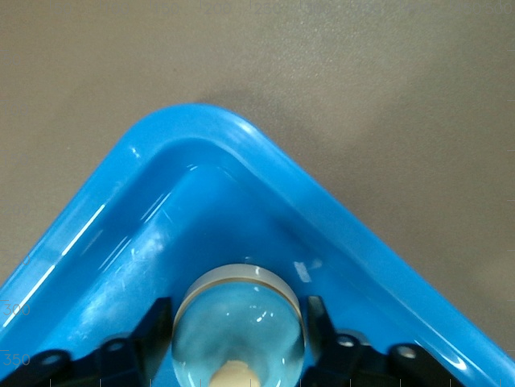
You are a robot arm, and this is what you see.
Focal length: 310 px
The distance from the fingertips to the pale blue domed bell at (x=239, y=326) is 1.7 in.
